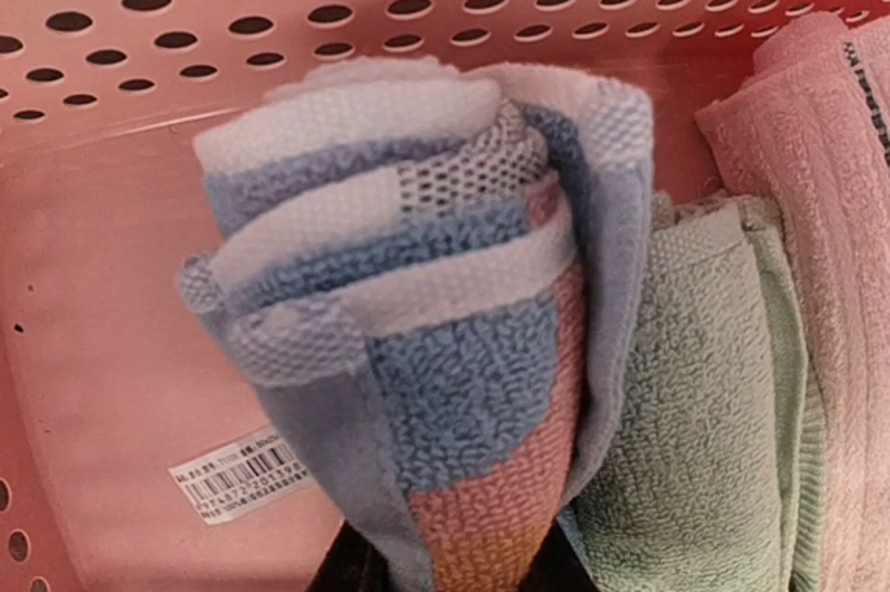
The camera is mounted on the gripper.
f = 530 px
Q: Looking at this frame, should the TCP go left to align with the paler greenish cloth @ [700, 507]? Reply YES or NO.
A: NO
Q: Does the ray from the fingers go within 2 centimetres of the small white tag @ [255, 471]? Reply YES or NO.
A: NO
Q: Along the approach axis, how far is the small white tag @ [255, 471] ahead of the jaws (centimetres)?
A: 1.9 centimetres
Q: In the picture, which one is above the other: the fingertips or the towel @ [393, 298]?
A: the towel @ [393, 298]
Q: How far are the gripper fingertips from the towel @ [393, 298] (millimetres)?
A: 60 millimetres
